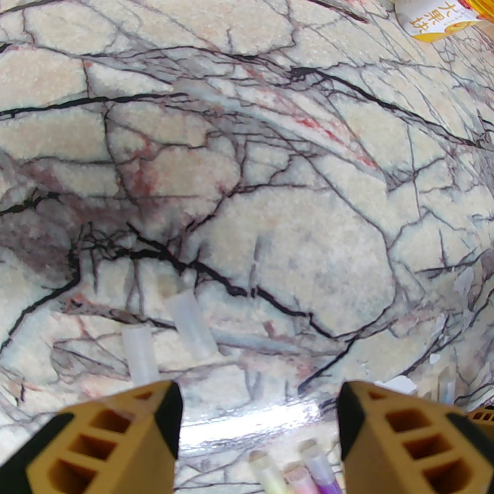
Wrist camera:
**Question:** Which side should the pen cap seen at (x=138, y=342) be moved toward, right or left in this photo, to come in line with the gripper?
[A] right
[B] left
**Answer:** A

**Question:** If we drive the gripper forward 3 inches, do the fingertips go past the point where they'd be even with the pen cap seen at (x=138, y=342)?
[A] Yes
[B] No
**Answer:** A

